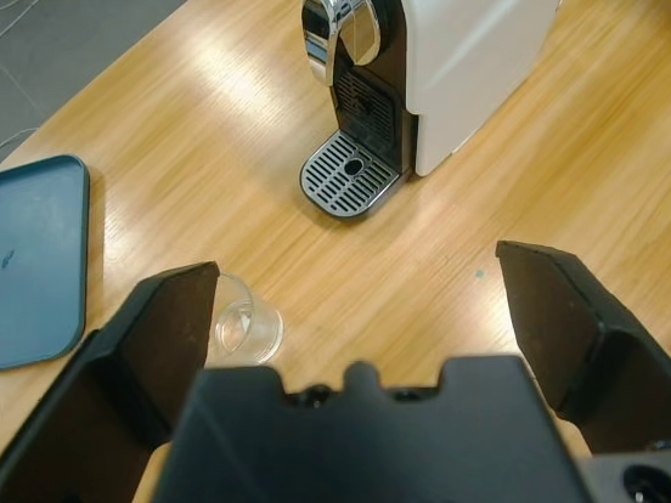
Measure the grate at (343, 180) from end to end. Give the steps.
True span ~ 7.3 cm
Opposite edges: (323, 208), (367, 151)
Apparent span = sqrt((367 - 323)**2 + (208 - 151)**2) = 72 px
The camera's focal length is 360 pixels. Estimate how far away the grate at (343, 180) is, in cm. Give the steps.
Distance from the camera = focal length * true span / apparent span = 360 * 7.3 / 72 = 36.5 cm
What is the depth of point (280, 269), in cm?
36.2
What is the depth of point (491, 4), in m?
0.237
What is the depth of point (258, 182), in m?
0.392
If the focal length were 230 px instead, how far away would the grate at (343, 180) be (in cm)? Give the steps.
Distance from the camera = focal length * true span / apparent span = 230 * 7.3 / 72 = 23.3 cm
